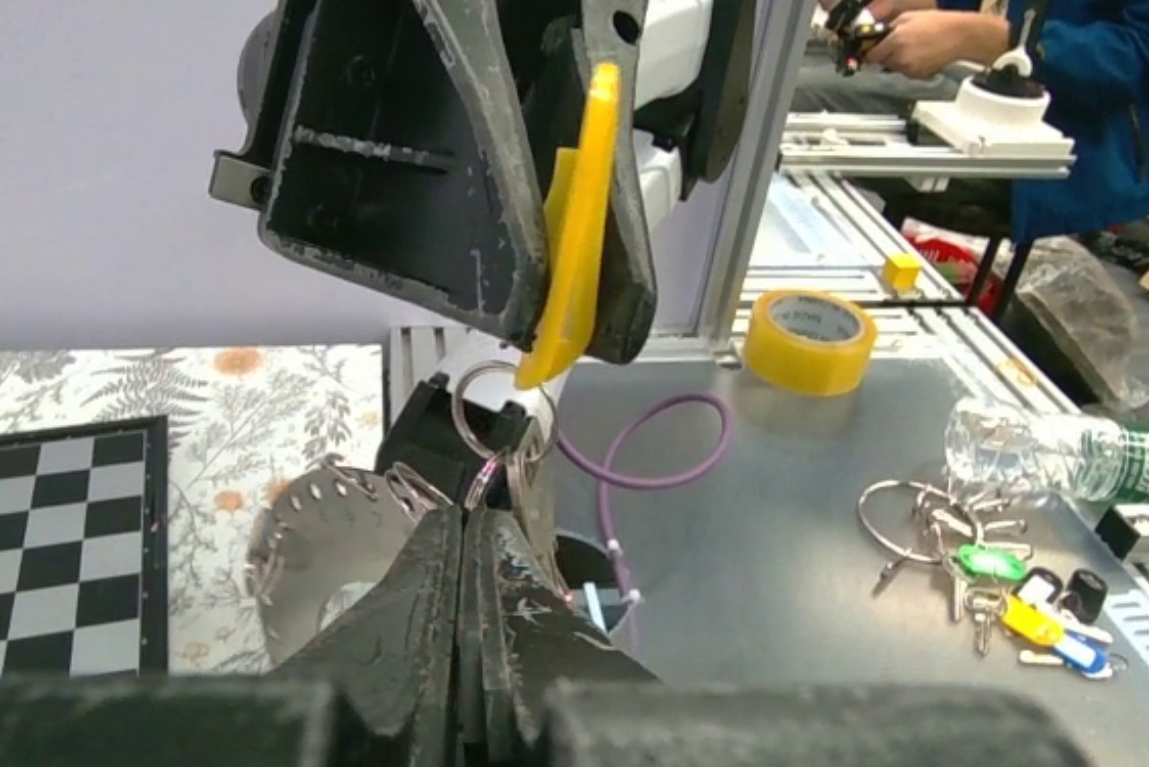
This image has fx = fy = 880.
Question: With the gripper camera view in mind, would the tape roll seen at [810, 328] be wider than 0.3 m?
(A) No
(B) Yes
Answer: (A)

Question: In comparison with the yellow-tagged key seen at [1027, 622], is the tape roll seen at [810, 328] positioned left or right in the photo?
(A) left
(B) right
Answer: (A)

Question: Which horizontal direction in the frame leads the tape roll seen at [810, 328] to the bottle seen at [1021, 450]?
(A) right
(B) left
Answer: (A)

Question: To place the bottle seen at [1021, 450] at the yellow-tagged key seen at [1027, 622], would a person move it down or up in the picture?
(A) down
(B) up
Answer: (A)

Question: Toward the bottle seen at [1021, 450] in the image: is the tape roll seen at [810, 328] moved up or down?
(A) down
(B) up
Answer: (A)

